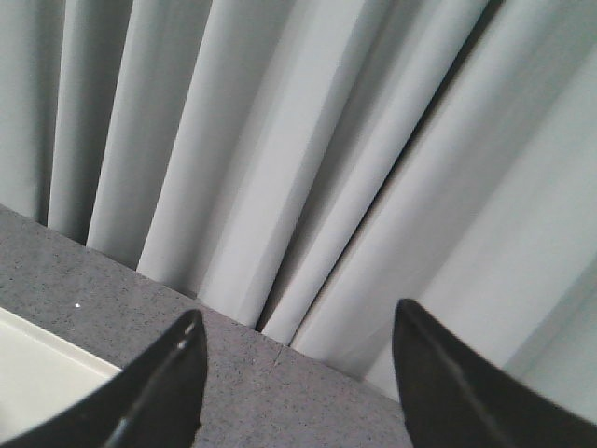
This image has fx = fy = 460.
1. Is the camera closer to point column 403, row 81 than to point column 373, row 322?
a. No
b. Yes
b
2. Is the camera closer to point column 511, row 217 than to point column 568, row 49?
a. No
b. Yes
a
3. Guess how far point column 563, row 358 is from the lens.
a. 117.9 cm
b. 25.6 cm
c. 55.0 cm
c
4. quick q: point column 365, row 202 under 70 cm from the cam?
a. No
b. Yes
b
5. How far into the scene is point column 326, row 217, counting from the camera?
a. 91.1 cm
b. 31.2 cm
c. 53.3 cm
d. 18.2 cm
c
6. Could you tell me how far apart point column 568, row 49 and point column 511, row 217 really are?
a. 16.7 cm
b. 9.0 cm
a
